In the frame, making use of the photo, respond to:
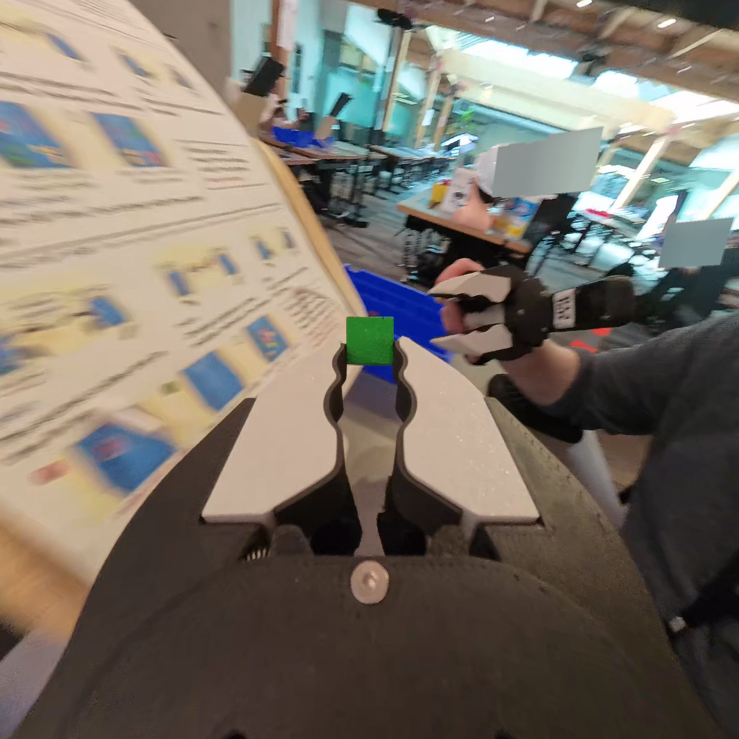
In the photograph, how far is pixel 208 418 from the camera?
18.0 cm

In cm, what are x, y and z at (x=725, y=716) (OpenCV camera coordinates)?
(30.8, 30.0, 26.8)

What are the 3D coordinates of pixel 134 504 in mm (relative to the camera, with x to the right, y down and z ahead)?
(-106, 61, 140)

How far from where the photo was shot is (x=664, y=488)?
0.36 metres

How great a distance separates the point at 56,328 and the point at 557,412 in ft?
2.01

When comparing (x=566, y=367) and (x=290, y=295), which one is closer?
(x=290, y=295)

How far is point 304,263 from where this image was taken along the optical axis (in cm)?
30.5

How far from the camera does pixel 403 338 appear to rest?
0.411 feet

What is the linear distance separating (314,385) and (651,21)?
7775 mm

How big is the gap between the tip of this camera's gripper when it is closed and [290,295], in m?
0.16

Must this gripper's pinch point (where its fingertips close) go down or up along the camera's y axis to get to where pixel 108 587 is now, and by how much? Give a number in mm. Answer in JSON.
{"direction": "down", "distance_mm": 47}

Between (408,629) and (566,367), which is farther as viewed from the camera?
(566,367)

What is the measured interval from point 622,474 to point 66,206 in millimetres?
2281

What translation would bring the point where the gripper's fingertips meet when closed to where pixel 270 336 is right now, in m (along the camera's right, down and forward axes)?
(-0.077, -0.015, 0.098)

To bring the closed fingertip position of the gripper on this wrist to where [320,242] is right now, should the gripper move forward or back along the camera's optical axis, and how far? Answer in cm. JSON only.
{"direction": "forward", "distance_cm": 20.0}

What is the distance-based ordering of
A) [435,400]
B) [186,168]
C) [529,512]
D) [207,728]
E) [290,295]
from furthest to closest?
[290,295] > [186,168] > [435,400] > [529,512] > [207,728]

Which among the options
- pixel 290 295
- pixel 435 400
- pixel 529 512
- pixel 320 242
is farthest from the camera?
pixel 320 242

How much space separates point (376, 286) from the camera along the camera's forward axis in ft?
2.28

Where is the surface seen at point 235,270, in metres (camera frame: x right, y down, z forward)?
(-0.099, -0.073, 0.229)

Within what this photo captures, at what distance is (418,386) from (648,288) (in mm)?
5258

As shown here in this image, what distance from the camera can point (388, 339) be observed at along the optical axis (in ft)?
0.43

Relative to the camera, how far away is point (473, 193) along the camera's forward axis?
163.6cm

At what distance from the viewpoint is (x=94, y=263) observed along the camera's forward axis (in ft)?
0.51

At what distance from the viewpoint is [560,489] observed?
0.07 metres

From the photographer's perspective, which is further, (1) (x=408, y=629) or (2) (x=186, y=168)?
(2) (x=186, y=168)

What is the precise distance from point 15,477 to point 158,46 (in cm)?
33.0

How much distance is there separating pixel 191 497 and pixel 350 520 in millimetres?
323
